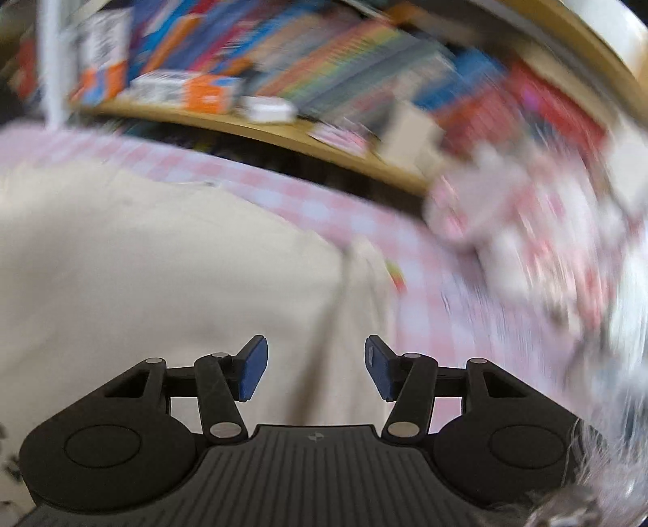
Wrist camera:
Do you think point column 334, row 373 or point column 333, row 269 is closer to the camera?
Point column 334, row 373
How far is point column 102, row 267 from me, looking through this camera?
0.199 m
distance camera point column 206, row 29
0.285 m
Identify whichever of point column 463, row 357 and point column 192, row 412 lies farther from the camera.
Point column 463, row 357
